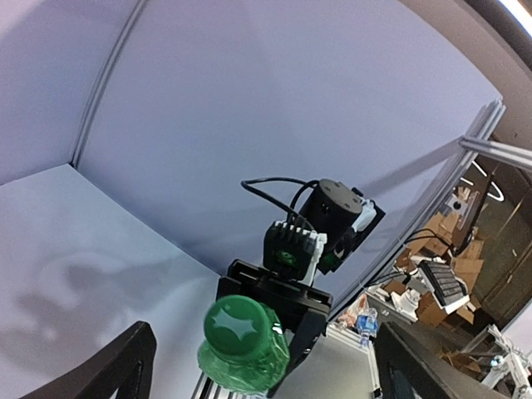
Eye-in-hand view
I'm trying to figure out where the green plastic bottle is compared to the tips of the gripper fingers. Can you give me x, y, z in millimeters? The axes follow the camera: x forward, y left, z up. (13, 9, -13)
